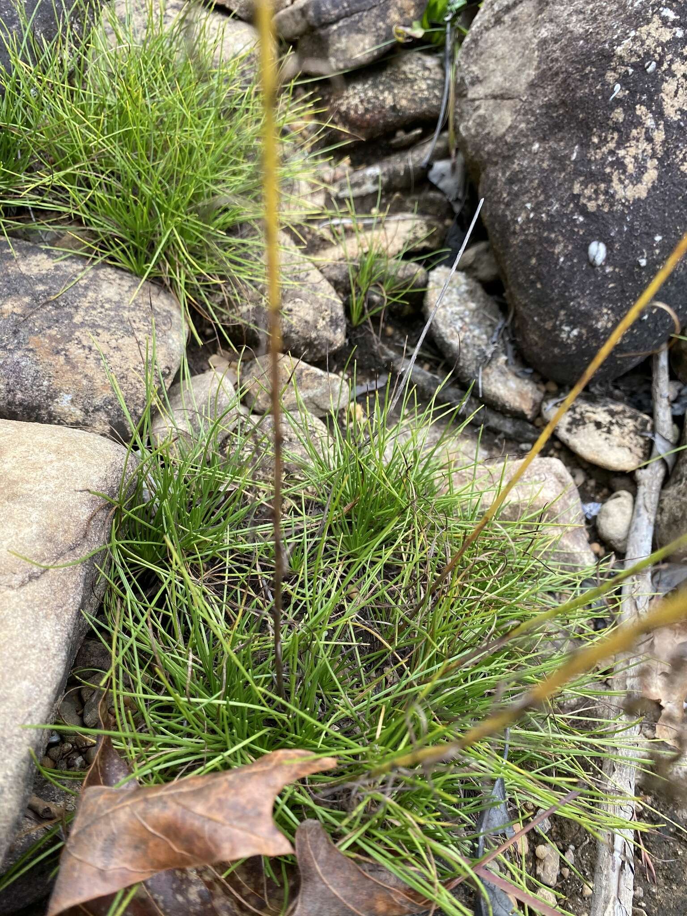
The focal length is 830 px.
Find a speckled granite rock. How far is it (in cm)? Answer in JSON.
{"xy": [388, 96], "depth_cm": 67.0}
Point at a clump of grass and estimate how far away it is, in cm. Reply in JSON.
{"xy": [374, 265], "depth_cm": 61.2}
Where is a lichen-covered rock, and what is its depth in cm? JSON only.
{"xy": [479, 342], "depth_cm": 60.0}
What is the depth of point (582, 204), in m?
0.545
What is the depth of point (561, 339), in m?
0.561
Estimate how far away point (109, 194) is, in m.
0.533
